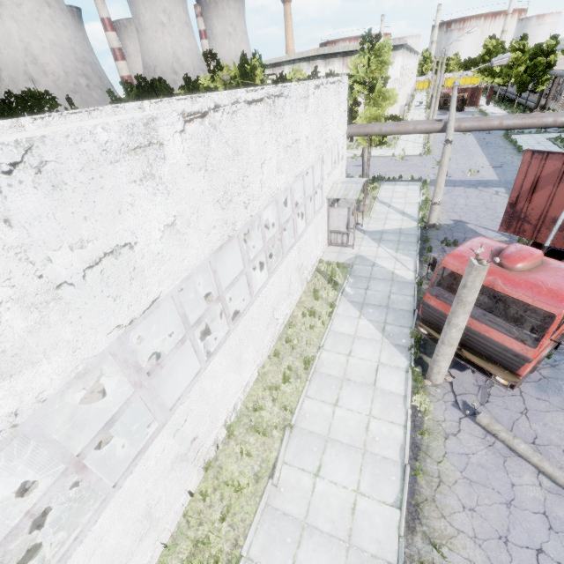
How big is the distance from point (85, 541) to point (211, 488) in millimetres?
3219

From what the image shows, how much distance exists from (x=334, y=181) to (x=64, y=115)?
18.8 m

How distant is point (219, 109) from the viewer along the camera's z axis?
596 centimetres

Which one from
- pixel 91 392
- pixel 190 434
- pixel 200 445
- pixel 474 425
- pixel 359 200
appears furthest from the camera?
pixel 359 200

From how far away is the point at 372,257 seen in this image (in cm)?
1509

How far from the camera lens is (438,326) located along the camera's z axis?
27.8 feet

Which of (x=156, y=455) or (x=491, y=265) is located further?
(x=491, y=265)

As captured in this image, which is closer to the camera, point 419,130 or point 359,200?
point 419,130

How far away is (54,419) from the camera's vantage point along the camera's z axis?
29.9 ft

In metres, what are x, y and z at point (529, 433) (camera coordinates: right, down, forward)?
(6.52, 3.99, 7.44)

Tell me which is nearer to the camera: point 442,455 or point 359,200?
point 442,455

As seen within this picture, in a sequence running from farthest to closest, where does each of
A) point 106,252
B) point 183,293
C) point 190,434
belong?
point 183,293
point 190,434
point 106,252

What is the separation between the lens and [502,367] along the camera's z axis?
743 cm

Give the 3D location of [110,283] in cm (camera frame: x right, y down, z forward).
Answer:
(-257, 2, 423)

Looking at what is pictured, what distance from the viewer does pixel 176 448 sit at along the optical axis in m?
6.25

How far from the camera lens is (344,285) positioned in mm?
13141

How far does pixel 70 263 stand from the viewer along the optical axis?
144 inches

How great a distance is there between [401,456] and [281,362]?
4503mm

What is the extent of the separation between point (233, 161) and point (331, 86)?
9.39 metres

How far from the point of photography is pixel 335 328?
1116cm

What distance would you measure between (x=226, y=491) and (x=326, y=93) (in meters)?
14.9

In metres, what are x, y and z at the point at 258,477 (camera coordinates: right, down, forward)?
(-0.60, 5.04, 7.28)

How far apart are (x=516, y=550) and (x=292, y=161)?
11437 mm
